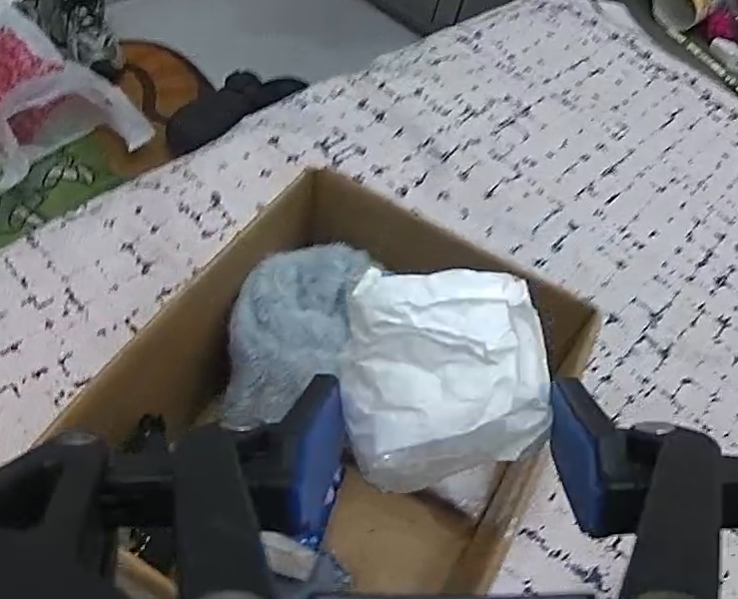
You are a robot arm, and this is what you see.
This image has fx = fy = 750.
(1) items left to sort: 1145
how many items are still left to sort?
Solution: there are 1145 items left to sort.
(2) Give me the depth of the point @ [708, 230].
Solution: About 51.4 centimetres.
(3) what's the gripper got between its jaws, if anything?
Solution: a crumpled white package
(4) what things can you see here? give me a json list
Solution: ["cardboard box", "fluffy grey-blue item", "crumpled white package", "white cloth with dark marks", "plastic bag with something pinkish-red in it", "gripper jaws"]
(5) Determine the distance from point [495, 69] to the open cardboard box @ [361, 212].
Solution: Straight line: 31.2 centimetres.
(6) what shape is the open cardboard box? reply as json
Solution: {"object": "open cardboard box", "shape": "rectangular"}
